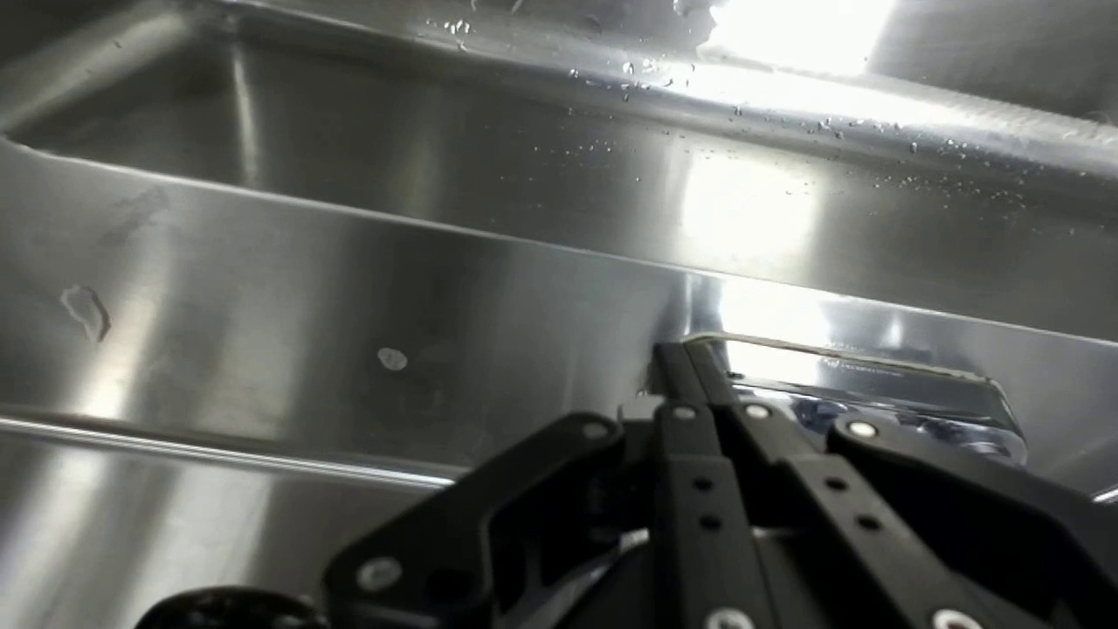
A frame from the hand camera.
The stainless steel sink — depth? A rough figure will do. The stainless steel sink appears at a camera distance of 24 cm.
